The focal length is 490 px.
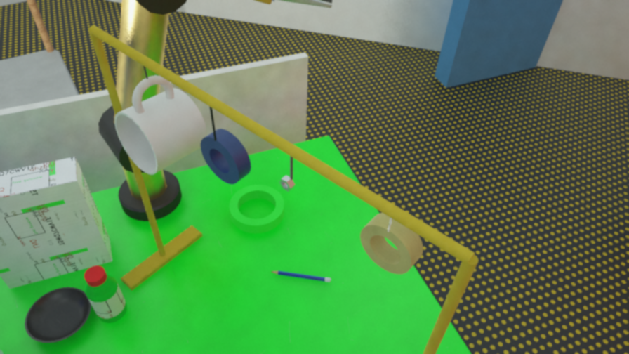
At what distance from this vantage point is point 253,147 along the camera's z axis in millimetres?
1331

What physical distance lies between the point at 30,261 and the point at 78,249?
0.076 m

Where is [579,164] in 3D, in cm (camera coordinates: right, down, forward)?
(126.9, -5.9, 235.5)

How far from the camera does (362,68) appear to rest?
2880 mm

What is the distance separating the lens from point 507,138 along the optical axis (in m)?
2.473

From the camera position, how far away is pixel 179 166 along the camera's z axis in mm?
1275

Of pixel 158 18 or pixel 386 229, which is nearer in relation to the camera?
pixel 386 229

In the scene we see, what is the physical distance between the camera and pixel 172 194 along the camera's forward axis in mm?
974

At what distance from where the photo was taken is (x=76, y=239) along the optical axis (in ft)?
2.727

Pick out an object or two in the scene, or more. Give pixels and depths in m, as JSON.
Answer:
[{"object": "mug", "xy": [161, 126], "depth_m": 0.572}]

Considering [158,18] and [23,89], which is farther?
[23,89]

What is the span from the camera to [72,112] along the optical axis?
1.059 meters

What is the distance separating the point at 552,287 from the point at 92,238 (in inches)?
65.69

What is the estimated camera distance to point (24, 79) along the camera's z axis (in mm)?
1905

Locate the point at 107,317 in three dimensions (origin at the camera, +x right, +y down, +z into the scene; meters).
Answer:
(-0.337, 0.228, 0.801)

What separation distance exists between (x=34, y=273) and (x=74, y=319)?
116 millimetres

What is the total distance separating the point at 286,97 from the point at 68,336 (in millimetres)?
736

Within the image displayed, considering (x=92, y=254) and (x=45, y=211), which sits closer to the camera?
(x=45, y=211)
